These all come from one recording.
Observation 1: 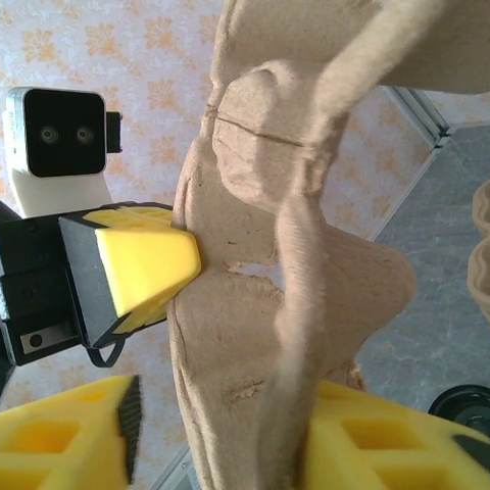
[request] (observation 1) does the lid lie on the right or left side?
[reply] right
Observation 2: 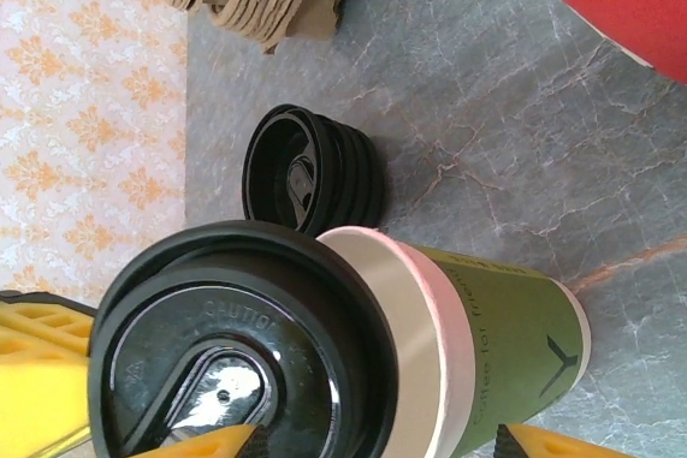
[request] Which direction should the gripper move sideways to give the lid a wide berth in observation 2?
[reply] right
